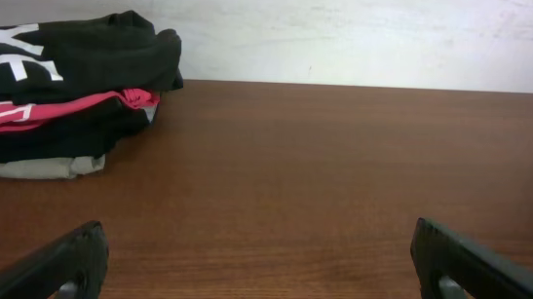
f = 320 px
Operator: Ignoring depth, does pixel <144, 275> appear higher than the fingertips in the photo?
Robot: No.
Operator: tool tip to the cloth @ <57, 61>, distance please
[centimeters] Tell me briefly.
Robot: Distance from the claw tips to the cloth @ <57, 61> is estimated at 37.8 cm.
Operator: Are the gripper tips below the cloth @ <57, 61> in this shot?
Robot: Yes.
